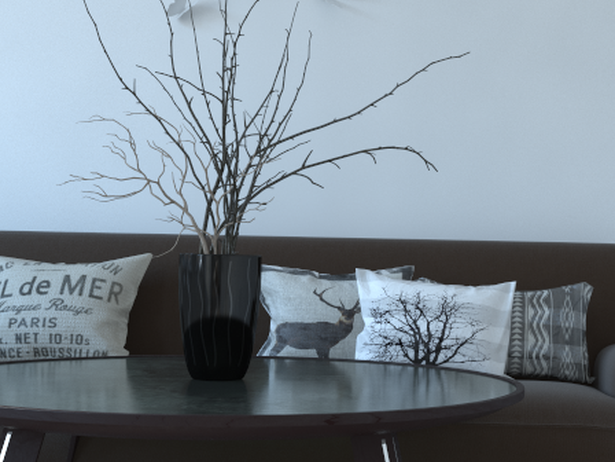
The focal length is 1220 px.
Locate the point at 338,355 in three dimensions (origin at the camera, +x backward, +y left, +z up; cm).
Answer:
(-342, -9, -35)

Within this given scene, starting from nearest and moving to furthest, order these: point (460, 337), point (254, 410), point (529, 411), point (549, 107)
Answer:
1. point (254, 410)
2. point (529, 411)
3. point (460, 337)
4. point (549, 107)

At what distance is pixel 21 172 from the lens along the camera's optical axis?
407 centimetres

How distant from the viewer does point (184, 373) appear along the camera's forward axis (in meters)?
2.80

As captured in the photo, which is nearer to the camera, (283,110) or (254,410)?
(254,410)

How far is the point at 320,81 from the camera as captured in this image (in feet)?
13.0

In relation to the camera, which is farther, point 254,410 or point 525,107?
point 525,107

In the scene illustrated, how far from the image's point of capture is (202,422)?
201 cm

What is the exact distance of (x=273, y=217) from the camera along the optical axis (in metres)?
3.96

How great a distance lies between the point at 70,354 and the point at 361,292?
0.84 m

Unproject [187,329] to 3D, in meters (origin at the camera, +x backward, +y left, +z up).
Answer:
(-2.63, 0.25, -0.21)

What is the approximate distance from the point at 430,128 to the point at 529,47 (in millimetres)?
413

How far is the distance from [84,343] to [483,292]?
3.72 feet

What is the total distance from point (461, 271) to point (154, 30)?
4.25 feet

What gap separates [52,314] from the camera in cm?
352

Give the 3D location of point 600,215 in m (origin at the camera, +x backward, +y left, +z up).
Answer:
(-3.84, -0.94, 0.05)

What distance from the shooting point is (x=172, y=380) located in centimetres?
264

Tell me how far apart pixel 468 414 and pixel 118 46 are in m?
2.21

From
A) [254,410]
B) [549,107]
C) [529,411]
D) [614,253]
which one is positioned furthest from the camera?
[549,107]

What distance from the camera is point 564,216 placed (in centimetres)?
385

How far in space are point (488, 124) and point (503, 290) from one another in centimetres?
72

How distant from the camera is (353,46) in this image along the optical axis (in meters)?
3.95

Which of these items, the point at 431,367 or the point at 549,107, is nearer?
the point at 431,367
